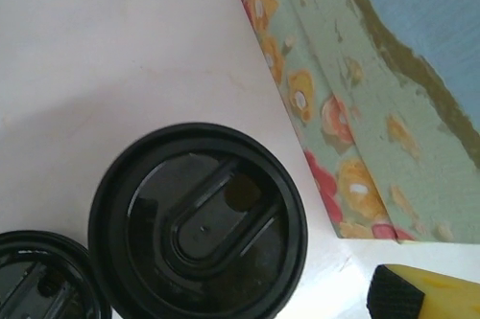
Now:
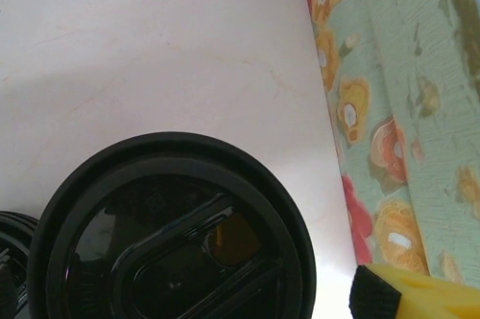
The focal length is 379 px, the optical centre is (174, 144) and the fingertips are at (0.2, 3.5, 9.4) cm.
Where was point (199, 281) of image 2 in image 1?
[225, 225]
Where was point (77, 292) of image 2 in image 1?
[138, 249]
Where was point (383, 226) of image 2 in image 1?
[344, 181]
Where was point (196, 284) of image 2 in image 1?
[222, 228]
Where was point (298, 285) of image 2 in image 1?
[294, 217]
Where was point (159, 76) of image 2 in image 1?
[139, 94]
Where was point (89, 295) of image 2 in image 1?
[146, 254]
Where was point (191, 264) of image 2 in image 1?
[218, 214]
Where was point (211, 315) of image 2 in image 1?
[240, 247]
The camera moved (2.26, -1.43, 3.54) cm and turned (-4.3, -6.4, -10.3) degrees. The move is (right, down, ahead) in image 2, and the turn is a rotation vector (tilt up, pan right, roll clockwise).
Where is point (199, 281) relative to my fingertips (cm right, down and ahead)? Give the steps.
Match in image 1: (225, 225)
Lens distortion: small
With the camera's turn undone = (225, 225) rotated by (4.3, 6.4, 10.3) degrees = (255, 209)
Parallax in y = 209 - 281 = -72 px
Pixels from centre = 209 - 144 = 65 px
Depth = (focal length * move down - pixels from centre * move ahead) / parallax = (379 * (-1.43) - 65 * 3.54) / (-72) = (-541.97 - 230.1) / (-72) = -772.07 / (-72) = 10.7 cm
Right of the camera = (x - centre x) * depth / focal length = (199 - 174) * 10.7 / 379 = 0.7 cm
Down from the camera = (y - centre y) * depth / focal length = (281 - 144) * 10.7 / 379 = 3.9 cm
Offset = (right, down, depth) - fingertips = (0.7, 3.9, 10.7) - (0.2, 3.5, 9.4) = (0.5, 0.4, 1.3) cm
Between the fingers? maybe
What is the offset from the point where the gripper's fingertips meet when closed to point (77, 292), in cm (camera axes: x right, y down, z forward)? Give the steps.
Match in image 1: (138, 249)
Lens distortion: small
With the camera's turn undone = (138, 249) rotated by (4.3, 6.4, 10.3) degrees = (165, 214)
Parallax in x = 165 - 77 = 88 px
Pixels from centre = 165 - 174 = -9 px
Depth = (focal length * move right - pixels from centre * move ahead) / parallax = (379 * 2.26 - (-9) * 3.54) / 88 = (856.54 - (-31.86)) / 88 = 888.4 / 88 = 10.1 cm
Right of the camera = (x - centre x) * depth / focal length = (77 - 174) * 10.1 / 379 = -2.6 cm
Down from the camera = (y - centre y) * depth / focal length = (292 - 144) * 10.1 / 379 = 3.9 cm
Offset = (right, down, depth) - fingertips = (-2.6, 3.9, 10.1) - (0.2, 3.5, 9.4) = (-2.8, 0.4, 0.7) cm
Between the fingers? maybe
